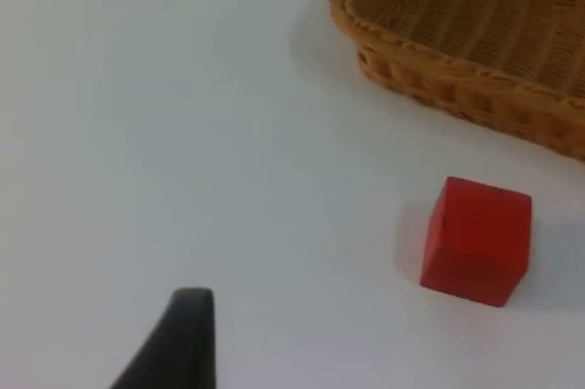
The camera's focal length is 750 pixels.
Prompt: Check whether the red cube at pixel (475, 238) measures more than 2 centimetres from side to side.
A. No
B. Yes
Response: B

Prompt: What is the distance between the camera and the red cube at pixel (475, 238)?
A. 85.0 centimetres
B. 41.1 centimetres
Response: B

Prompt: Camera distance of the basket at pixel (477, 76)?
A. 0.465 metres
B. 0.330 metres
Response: A

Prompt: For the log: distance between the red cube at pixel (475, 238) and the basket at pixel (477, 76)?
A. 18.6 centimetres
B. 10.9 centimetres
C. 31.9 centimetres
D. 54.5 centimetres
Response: B

